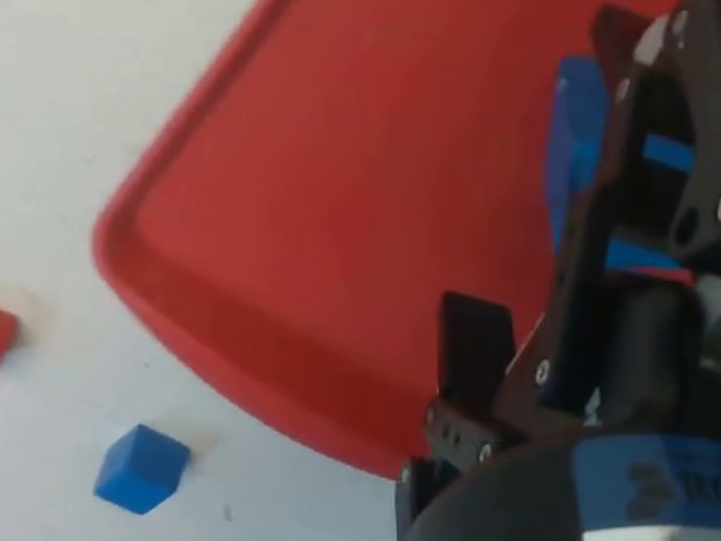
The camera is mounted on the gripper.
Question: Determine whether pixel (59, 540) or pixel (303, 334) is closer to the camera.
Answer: Pixel (303, 334).

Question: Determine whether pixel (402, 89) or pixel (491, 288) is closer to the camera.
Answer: Pixel (402, 89).

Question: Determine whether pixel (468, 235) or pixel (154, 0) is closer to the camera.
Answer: Pixel (154, 0).

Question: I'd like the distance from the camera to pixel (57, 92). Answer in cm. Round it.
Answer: 34 cm.

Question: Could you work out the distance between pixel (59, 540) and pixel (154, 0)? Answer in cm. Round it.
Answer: 35 cm.

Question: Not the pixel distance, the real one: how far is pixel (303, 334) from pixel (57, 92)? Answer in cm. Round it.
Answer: 14 cm.

